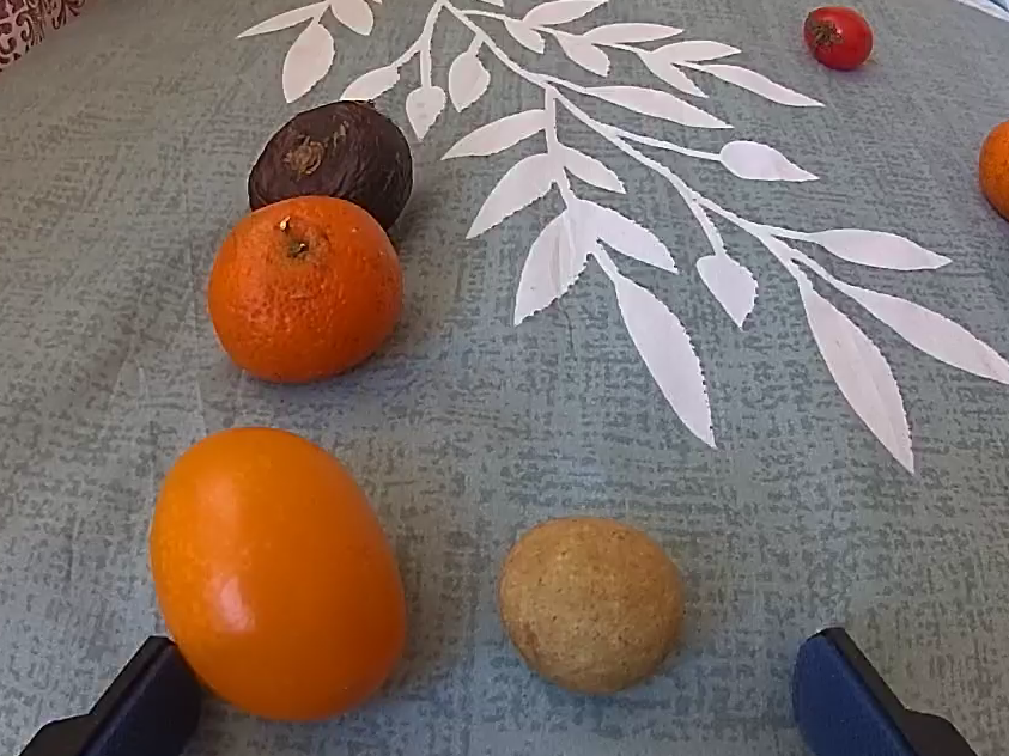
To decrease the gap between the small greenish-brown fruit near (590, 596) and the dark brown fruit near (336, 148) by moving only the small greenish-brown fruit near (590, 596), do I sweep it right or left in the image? Left.
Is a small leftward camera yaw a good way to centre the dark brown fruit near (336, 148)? Yes.
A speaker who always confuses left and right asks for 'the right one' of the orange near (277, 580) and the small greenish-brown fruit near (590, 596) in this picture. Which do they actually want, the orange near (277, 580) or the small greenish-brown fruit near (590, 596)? The orange.
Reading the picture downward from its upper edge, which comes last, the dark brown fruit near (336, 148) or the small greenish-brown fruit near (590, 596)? The small greenish-brown fruit.
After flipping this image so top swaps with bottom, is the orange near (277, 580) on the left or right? Left.
